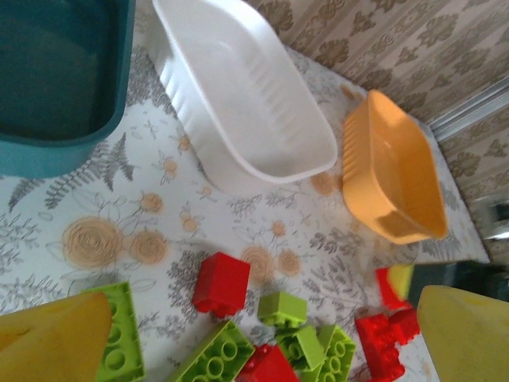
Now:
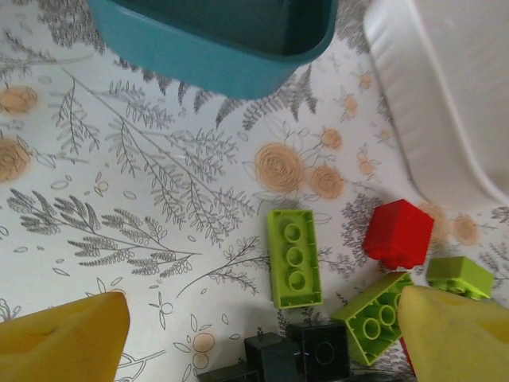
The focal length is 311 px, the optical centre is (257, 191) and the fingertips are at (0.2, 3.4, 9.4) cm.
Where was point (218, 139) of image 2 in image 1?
[12, 224]
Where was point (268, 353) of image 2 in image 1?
out of view
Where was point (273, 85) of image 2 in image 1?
[76, 161]
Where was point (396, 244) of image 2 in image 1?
[216, 297]
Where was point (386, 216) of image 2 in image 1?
[208, 269]
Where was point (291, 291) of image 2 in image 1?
[109, 374]
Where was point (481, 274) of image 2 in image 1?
[297, 304]
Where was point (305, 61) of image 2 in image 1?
[101, 138]
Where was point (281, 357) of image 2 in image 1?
out of view
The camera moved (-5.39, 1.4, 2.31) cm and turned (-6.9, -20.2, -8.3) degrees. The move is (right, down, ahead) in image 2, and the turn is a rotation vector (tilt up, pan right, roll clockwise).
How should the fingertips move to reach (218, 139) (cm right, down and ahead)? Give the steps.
Match in image 1: (12, 224)
Lens distortion: small
Without the rotation = (12, 224) rotated by (6.9, 20.2, 8.3) degrees = (156, 161)
Shift in x = 156 - 218 = -62 px
Pixels from centre = 156 - 257 = -101 px
Depth = (focal length · move right - pixels from centre · move ahead) / shift = (311 · (-5.39) - (-101) · 2.31) / (-62) = (-1676.29 - (-233.31)) / (-62) = -1442.98 / (-62) = 23.3 cm
Right of the camera = (x - centre x) · depth / focal length = (218 - 257) · 23.3 / 311 = -2.9 cm
Down from the camera = (y - centre y) · depth / focal length = (139 - 191) · 23.3 / 311 = -3.9 cm
Offset = (right, down, depth) - fingertips = (-2.9, -3.9, 23.3) - (0.2, 3.4, 9.4) = (-3.1, -7.3, 13.9) cm
Would the fingertips close on that exact spot? no
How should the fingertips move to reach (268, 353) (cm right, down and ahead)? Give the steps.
Match in image 1: out of view, so can't triangulate
Depth by eye ≈ 16.6 cm
Right of the camera = (x - centre x) · depth / focal length = (268 - 257) · 16.6 / 311 = 0.6 cm
Down from the camera = (y - centre y) · depth / focal length = (353 - 191) · 16.6 / 311 = 8.6 cm
Offset = (right, down, depth) - fingertips = (0.6, 8.6, 16.6) - (0.2, 3.4, 9.4) = (0.4, 5.2, 7.2) cm
Would the fingertips close on that exact spot? no
